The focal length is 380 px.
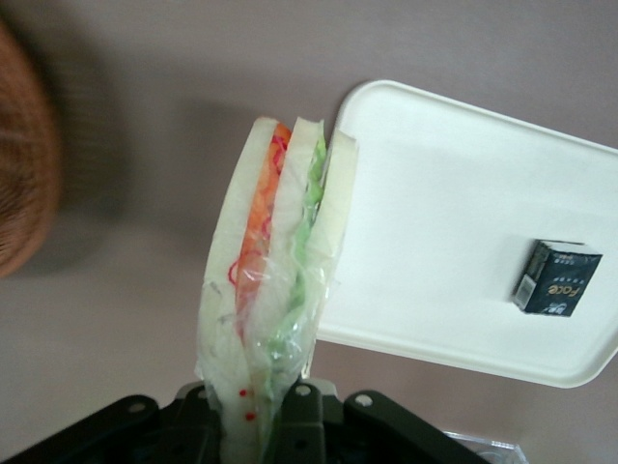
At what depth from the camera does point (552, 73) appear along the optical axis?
0.995 ft

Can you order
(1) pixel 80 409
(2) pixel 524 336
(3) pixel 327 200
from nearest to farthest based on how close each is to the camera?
(3) pixel 327 200 < (2) pixel 524 336 < (1) pixel 80 409

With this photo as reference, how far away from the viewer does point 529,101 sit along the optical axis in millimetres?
312

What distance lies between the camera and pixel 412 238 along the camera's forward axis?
364mm

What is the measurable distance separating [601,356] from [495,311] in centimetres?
15.0

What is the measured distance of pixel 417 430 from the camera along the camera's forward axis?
0.10 meters

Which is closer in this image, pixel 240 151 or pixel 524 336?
pixel 240 151

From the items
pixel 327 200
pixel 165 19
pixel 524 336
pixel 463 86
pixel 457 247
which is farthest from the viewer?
pixel 524 336

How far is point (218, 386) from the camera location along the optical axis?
115 mm

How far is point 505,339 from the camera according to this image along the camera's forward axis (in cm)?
41.8

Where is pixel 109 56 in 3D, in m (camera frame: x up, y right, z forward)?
(0.143, -0.161, 0.296)

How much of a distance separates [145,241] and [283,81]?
0.657 ft

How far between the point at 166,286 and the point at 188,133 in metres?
0.16

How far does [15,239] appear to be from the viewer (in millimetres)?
305

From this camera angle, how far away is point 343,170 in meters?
0.14

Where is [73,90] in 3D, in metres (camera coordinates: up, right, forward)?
(0.121, -0.196, 0.307)

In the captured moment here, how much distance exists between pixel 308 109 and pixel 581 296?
31.6cm

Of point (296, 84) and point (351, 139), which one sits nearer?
point (351, 139)

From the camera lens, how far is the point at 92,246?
367 mm

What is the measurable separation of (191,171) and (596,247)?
15.66 inches

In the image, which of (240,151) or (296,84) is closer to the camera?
(296,84)

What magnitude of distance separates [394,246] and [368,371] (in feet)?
0.55

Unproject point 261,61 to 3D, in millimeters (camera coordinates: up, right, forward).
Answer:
(141, -41, 299)
